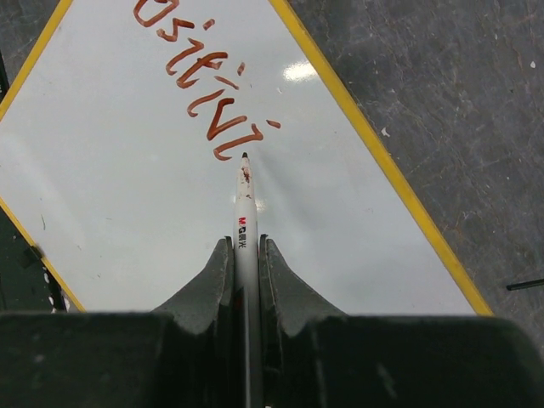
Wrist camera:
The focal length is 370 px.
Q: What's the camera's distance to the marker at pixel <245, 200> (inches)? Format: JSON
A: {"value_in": 6.2}
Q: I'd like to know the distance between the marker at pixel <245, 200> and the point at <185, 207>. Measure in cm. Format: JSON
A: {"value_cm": 8.2}
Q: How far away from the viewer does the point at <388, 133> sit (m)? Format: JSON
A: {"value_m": 0.398}
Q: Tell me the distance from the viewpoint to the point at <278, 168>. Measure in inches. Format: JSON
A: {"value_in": 7.7}
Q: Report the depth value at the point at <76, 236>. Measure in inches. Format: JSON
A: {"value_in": 10.8}
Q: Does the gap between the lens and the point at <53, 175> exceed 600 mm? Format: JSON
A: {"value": false}
